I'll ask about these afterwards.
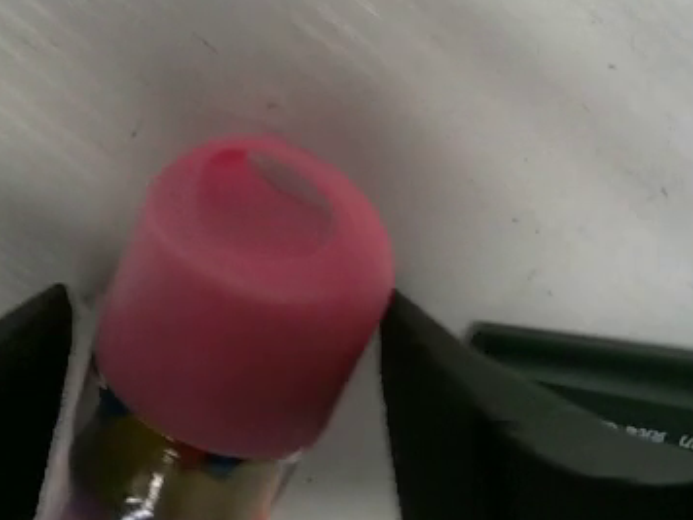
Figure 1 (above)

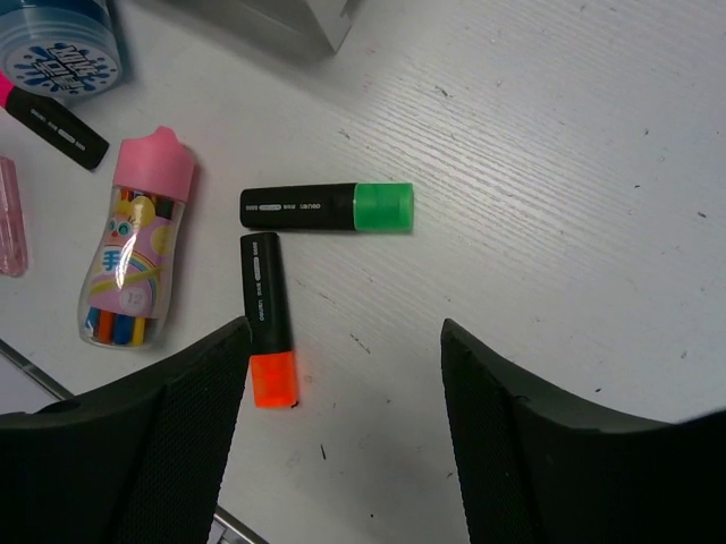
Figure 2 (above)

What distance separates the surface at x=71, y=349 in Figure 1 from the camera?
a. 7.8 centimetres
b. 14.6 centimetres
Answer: b. 14.6 centimetres
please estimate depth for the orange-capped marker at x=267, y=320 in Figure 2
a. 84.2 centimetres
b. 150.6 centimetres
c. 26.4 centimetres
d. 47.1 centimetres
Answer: c. 26.4 centimetres
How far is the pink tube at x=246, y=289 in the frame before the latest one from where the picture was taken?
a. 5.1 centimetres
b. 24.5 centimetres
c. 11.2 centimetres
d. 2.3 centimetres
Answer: c. 11.2 centimetres
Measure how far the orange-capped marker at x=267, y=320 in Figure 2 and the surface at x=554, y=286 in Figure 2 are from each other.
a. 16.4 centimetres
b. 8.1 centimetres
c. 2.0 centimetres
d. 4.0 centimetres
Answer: a. 16.4 centimetres
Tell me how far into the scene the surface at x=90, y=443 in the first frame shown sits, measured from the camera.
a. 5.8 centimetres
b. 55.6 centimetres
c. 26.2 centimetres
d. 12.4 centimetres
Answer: d. 12.4 centimetres
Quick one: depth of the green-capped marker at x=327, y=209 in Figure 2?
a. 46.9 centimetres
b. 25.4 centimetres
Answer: b. 25.4 centimetres
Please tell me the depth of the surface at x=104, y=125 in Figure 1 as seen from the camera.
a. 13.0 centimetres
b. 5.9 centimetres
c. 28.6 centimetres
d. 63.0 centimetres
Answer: a. 13.0 centimetres
